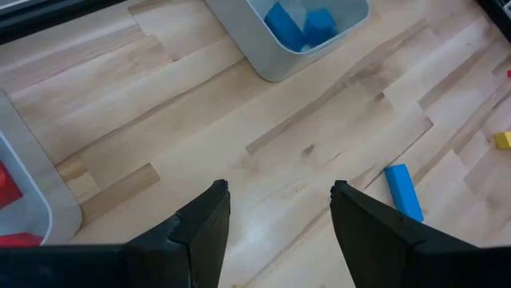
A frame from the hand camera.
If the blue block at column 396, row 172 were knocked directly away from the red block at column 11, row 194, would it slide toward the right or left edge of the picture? Right
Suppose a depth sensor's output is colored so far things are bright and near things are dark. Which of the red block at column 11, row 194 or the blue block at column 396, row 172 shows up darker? The red block
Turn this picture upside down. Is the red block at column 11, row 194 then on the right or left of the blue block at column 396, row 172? Right
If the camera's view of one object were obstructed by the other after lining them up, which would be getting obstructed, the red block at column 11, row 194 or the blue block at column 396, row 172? The blue block
